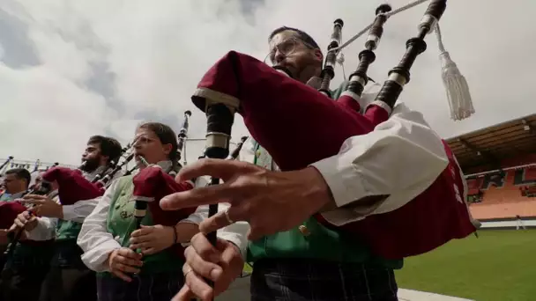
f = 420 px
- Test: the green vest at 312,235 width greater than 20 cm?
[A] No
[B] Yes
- B
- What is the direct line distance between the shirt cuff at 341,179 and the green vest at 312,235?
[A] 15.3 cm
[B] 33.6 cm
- B
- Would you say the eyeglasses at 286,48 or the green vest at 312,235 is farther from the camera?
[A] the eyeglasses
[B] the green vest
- A
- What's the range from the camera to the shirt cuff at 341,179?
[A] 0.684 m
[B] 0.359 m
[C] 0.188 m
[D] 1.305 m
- A
